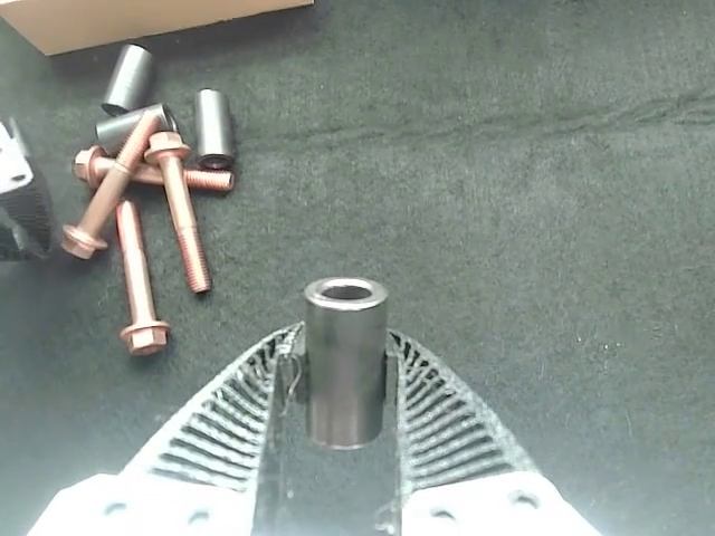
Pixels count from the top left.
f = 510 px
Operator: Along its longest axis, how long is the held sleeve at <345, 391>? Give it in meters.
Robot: Approximately 0.040 meters
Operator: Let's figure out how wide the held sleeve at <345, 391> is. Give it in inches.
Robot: Approximately 0.7 inches
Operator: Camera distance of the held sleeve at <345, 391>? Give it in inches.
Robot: Approximately 4.5 inches
